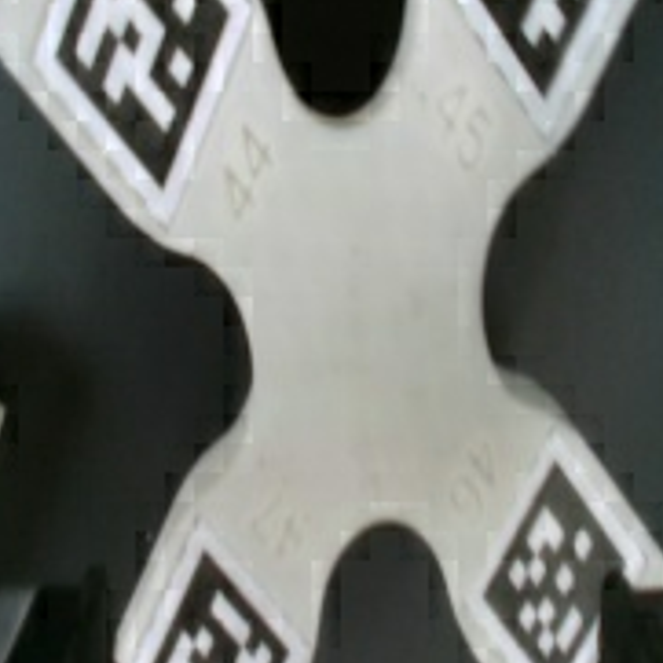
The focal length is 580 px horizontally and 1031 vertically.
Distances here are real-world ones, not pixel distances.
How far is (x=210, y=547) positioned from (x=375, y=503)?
0.099 ft

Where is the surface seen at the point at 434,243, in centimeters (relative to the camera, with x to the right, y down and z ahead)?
(1.7, -0.8, 9.9)

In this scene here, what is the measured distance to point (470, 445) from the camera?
105mm

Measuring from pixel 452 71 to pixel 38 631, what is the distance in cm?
7.5

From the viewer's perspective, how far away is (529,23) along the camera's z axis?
95 mm

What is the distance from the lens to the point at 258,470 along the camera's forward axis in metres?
0.10

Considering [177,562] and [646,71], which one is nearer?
[177,562]

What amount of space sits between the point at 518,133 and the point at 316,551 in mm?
54

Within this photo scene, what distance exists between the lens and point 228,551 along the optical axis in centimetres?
10.5

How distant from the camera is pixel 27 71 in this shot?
0.09 m

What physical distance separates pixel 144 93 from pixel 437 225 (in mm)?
50

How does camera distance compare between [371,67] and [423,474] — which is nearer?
[423,474]

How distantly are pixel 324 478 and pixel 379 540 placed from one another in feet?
0.17

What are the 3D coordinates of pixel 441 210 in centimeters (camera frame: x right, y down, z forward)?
(1.9, -1.2, 9.8)

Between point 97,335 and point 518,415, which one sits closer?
point 518,415

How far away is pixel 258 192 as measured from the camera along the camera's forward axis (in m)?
0.10

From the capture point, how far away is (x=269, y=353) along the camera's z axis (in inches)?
3.93

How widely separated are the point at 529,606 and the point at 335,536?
0.04 metres

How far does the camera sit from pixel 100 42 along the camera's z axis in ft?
0.30

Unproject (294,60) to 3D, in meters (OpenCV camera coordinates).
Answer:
(-0.008, -0.035, 0.131)

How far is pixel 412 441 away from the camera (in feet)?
0.34
